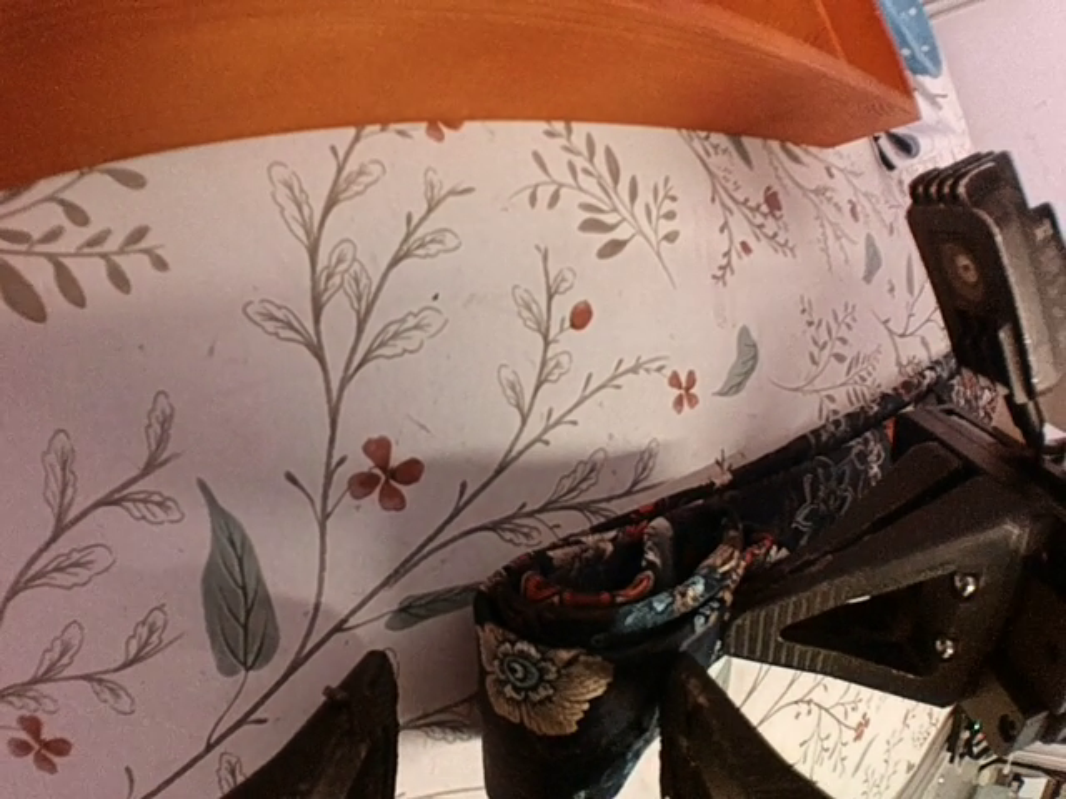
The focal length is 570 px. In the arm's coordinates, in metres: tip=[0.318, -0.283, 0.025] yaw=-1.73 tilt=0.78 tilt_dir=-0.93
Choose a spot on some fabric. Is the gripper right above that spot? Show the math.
Fabric: pixel (587, 616)
Spot straight below the gripper: (529, 678)
Gap right in the image: about 0.001 m
Gap up in the image: about 0.016 m
Image right, in the arm's axes = (cos(yaw), sin(yaw)) = (cos(-1.73), sin(-1.73)) = (-0.159, -0.987)
Image up, in the arm's axes = (-sin(yaw), cos(yaw)) = (0.987, -0.159)
Move = gap right * image right + gap up * image up = 0.001 * (-0.159, -0.987) + 0.016 * (0.987, -0.159) = (0.016, -0.004) m
New position = tip + move = (0.318, -0.283) + (0.016, -0.004) = (0.334, -0.287) m
Distance to move = sqrt(0.016^2 + (-0.004)^2) = 0.016 m
Lined up (within 0.02 m)? 0.016 < 0.02, so yes
